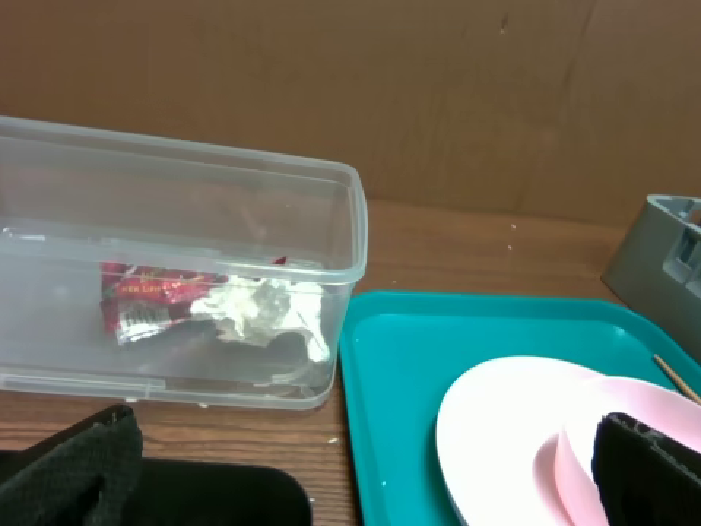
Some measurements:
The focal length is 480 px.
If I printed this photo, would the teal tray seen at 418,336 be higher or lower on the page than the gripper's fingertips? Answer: higher
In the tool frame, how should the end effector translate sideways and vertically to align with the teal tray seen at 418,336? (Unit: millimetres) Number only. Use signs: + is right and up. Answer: 40, -151
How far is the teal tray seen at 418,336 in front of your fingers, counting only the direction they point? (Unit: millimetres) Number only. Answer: 252
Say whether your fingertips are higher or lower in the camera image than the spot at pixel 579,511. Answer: higher
